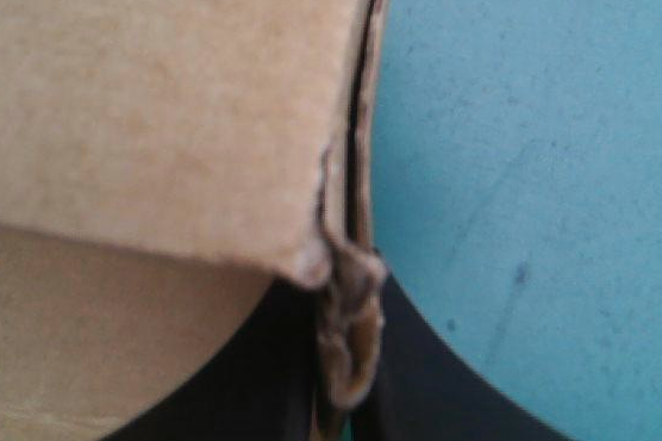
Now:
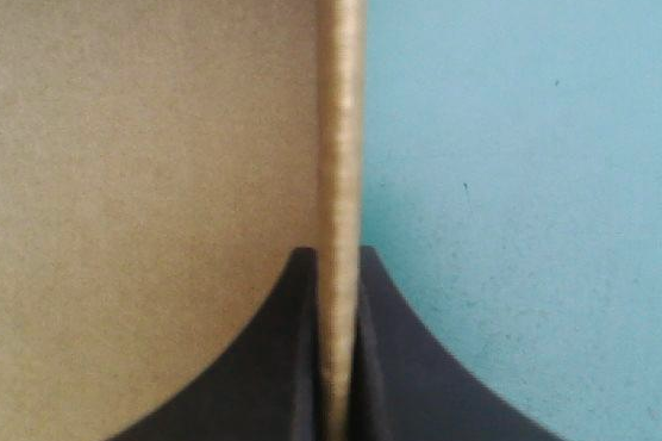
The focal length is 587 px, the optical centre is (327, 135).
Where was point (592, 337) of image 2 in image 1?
[661, 157]
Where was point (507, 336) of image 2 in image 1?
[554, 147]
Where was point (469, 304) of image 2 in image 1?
[512, 104]
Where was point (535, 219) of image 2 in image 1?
[620, 2]
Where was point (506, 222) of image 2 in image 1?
[581, 2]
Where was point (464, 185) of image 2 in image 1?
out of view
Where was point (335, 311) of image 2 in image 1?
moved
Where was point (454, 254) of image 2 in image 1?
[503, 39]
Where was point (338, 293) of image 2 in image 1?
moved
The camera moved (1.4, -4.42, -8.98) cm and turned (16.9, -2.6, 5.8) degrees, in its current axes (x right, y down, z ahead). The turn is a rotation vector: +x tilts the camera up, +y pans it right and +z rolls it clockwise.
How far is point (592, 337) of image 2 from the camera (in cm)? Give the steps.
In image 1: (661, 157)
Lens distortion: small
Corrected for the turn = (661, 157) rotated by (-16.9, 2.6, -5.8) degrees = (725, 301)
Parallax in x = 725 - 592 = 133 px
Pixels from centre = 725 - 327 = 398 px
Depth = (focal length · move right - pixels from centre · move ahead) / parallax = (587 · 1.4 - 398 · (-8.98)) / 133 = (821.8 - (-3574.04)) / 133 = 4395.84 / 133 = 33.1 cm
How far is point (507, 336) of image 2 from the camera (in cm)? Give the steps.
In image 1: (554, 147)
Lens distortion: small
Corrected for the turn = (554, 147) rotated by (-16.9, 2.6, -5.8) degrees = (606, 302)
Parallax in x = 606 - 507 = 99 px
Pixels from centre = 606 - 327 = 279 px
Depth = (focal length · move right - pixels from centre · move ahead) / parallax = (587 · 1.4 - 279 · (-8.98)) / 99 = (821.8 - (-2505.42)) / 99 = 3327.22 / 99 = 33.6 cm
